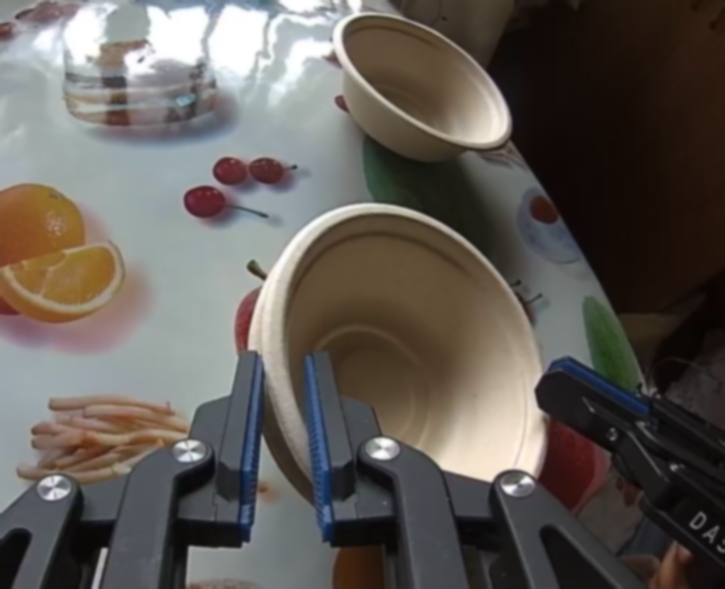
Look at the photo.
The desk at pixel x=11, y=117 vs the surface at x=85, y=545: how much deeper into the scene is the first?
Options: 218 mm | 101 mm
101 mm
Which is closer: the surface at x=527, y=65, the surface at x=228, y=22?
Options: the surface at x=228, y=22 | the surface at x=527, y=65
the surface at x=228, y=22
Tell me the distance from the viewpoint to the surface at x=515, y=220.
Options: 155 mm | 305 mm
305 mm
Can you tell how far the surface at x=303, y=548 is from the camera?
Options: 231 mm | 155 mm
155 mm
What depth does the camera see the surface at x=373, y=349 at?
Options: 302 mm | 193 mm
193 mm
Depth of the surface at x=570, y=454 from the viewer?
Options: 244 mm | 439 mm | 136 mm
244 mm
